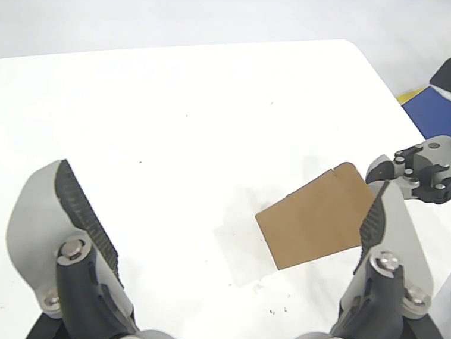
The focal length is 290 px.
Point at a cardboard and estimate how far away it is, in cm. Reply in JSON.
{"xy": [317, 222], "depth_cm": 32.4}
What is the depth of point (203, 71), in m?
0.491
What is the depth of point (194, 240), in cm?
35.5
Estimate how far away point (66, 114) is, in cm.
35.4
